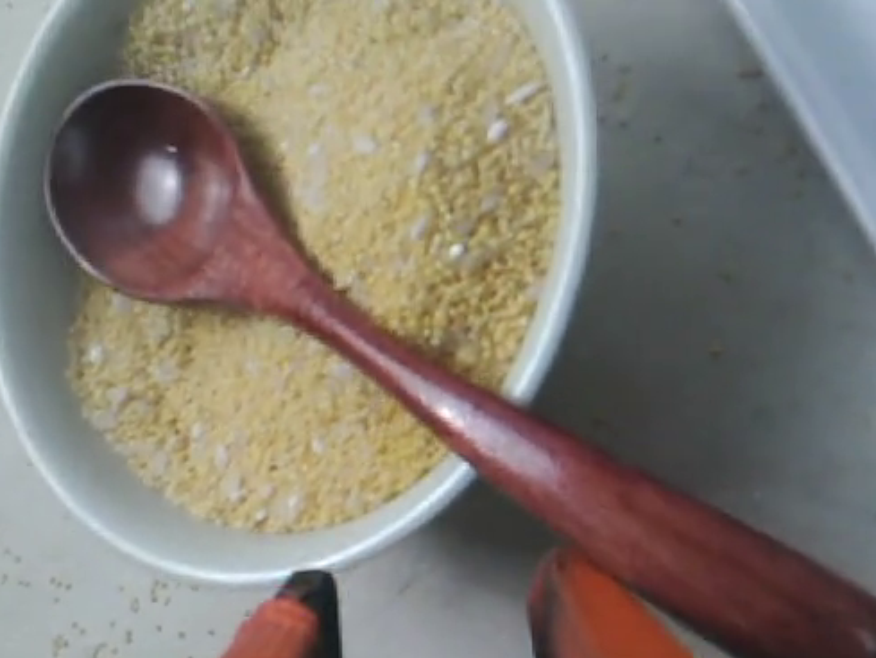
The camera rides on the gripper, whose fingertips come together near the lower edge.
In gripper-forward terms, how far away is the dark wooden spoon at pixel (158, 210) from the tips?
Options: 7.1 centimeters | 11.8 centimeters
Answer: 7.1 centimeters
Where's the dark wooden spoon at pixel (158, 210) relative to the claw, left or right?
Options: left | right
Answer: left
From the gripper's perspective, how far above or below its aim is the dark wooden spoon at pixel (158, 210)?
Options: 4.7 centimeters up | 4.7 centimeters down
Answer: 4.7 centimeters up
